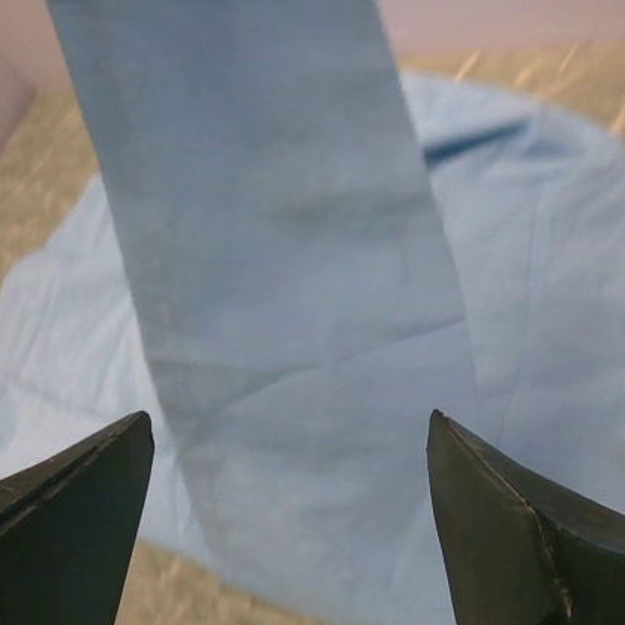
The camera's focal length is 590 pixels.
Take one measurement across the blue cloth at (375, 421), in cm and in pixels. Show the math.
True span: about 41.7 cm
Opposite edges: (299, 610), (508, 94)
Span in the image = sqrt((508 - 299)^2 + (610 - 94)^2) = 557 px
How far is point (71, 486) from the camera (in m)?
0.10
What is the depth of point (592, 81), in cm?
45.8
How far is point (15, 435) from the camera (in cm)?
55.8
